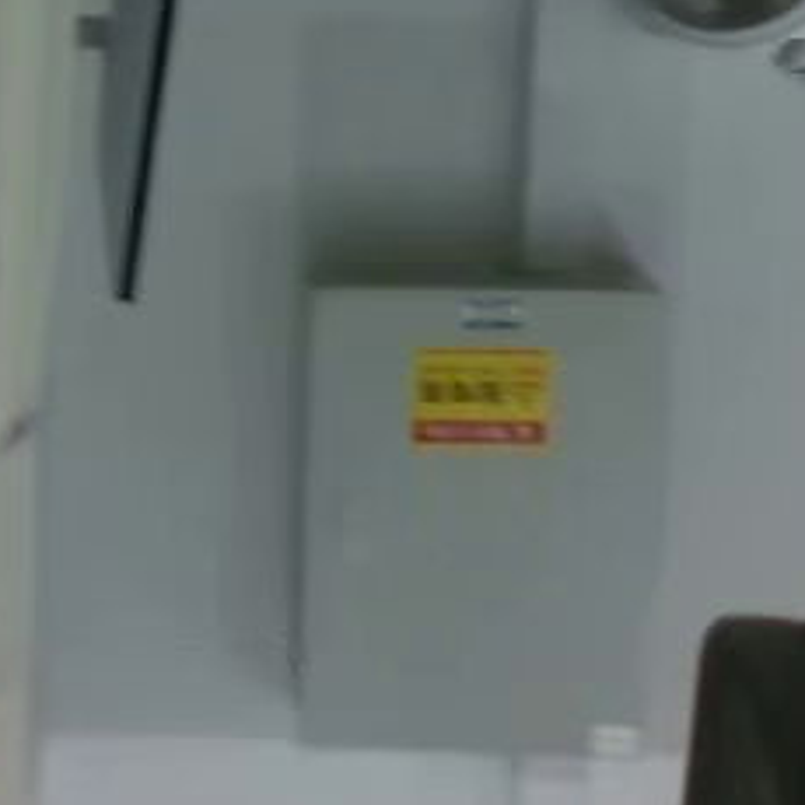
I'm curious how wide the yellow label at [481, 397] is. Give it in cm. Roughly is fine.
19 cm.
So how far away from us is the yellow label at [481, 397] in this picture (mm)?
2878 mm.
